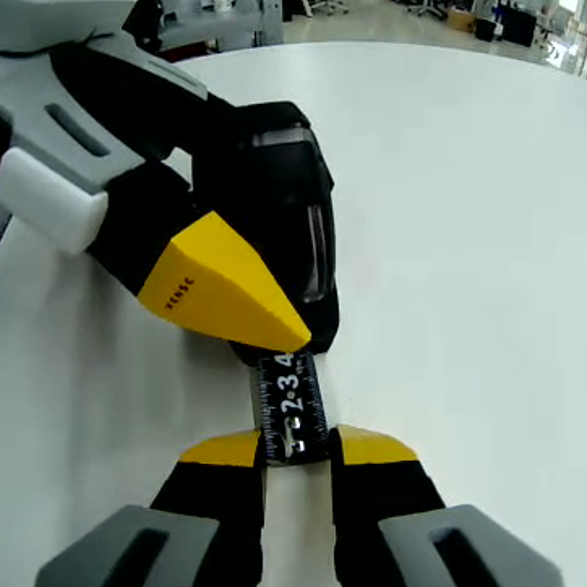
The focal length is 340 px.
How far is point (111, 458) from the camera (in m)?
0.118
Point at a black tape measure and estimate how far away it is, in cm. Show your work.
Position in the image: (291, 409)
Edge pixels: (258, 414), (321, 403)
Apparent size = √((321 - 258)² + (414 - 403)²) = 64 px
Real size ≈ 2.2 cm
Distance = focal length · real size / apparent size = 340 · 2.2 / 64 = 11.7 cm
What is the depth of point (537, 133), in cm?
26.3
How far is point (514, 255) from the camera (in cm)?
17.2
